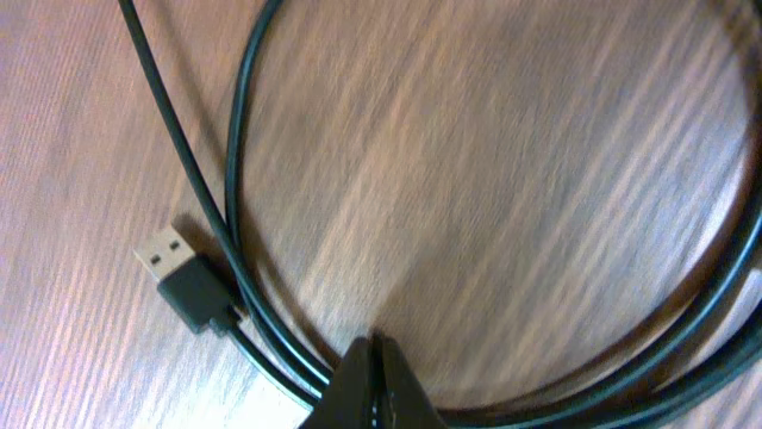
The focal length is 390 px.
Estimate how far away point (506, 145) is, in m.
0.090
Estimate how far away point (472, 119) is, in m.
0.092
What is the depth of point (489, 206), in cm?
9.1
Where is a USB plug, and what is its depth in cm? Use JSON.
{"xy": [194, 291], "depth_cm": 10.4}
